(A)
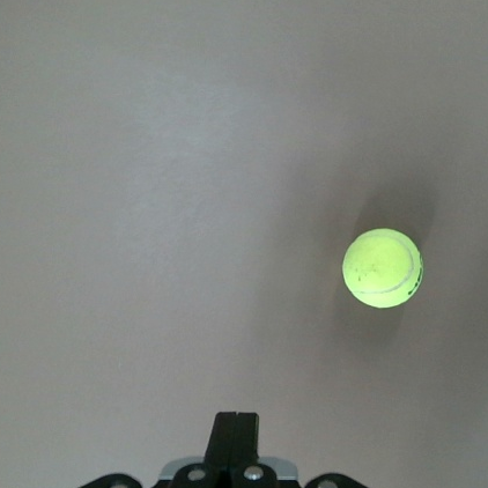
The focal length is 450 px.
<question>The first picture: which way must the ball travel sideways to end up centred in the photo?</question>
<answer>left</answer>
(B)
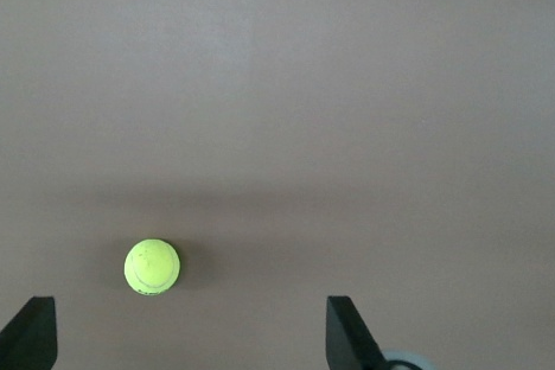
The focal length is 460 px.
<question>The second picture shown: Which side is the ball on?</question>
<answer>left</answer>
